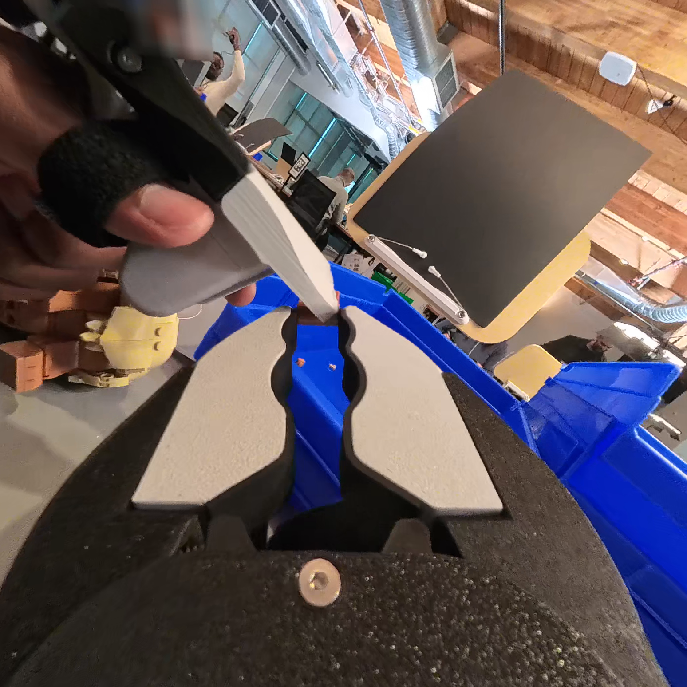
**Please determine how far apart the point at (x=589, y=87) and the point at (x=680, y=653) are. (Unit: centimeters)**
approx. 508.6 centimeters

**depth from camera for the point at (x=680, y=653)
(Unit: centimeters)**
approx. 23.5 centimeters

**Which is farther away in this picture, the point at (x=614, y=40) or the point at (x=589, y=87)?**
the point at (x=589, y=87)

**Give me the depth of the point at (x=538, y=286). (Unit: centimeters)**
approx. 56.5 centimeters

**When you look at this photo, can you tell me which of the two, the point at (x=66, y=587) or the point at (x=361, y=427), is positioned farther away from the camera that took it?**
the point at (x=361, y=427)

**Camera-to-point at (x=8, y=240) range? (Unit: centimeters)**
approx. 11.7 centimeters

